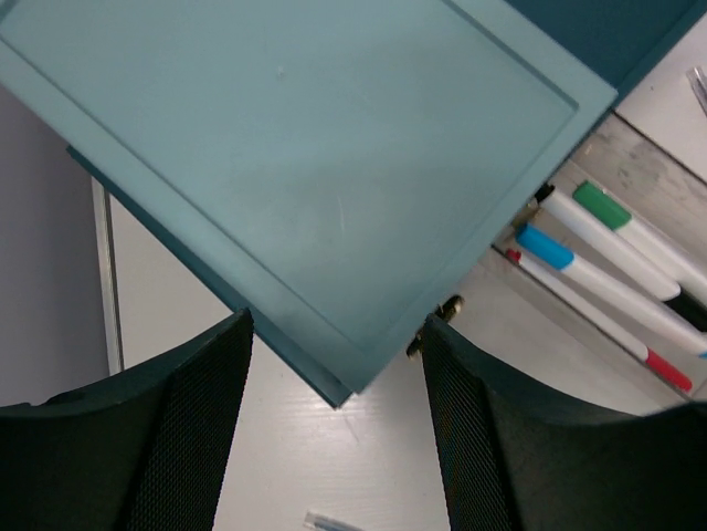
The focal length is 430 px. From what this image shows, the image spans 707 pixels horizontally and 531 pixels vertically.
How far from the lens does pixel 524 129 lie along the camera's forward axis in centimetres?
17.5

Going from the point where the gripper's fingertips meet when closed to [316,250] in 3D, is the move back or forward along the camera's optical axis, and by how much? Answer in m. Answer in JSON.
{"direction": "forward", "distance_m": 0.032}

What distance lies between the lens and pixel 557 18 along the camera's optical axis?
0.25 m

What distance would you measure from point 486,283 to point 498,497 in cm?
26.6

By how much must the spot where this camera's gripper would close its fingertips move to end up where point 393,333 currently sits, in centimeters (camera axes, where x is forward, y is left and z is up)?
(2.8, -2.3, -0.9)

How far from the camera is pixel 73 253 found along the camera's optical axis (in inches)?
14.17

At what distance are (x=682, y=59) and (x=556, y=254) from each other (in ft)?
0.72

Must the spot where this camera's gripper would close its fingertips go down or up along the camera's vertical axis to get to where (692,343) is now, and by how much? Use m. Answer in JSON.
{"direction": "down", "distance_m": 0.022}

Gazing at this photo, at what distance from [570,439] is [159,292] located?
351mm

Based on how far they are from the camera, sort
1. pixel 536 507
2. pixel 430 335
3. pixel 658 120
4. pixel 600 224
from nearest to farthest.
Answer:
pixel 536 507 < pixel 430 335 < pixel 600 224 < pixel 658 120

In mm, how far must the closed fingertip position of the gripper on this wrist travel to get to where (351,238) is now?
44

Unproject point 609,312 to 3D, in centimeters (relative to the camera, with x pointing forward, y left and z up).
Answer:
(23.6, -14.2, -2.4)

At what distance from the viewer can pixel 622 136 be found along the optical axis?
0.19 metres

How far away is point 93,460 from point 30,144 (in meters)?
0.36

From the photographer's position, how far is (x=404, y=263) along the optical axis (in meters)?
0.18

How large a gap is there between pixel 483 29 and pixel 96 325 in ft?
1.22

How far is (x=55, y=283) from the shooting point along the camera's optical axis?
338 mm

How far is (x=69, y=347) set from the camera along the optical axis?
34.2cm

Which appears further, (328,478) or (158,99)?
(328,478)

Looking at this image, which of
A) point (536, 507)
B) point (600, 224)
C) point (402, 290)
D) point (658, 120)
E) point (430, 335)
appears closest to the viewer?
point (536, 507)

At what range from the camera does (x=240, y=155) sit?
0.18m

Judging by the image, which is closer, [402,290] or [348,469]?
[402,290]

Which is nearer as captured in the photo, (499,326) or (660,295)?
(660,295)

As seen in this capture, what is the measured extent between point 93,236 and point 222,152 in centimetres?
26.8

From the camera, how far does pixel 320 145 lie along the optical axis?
182 mm

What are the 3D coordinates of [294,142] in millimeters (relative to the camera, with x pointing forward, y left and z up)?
(183, 24, 53)

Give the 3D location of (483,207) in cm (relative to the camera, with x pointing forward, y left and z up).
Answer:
(17.6, -5.3, 2.5)
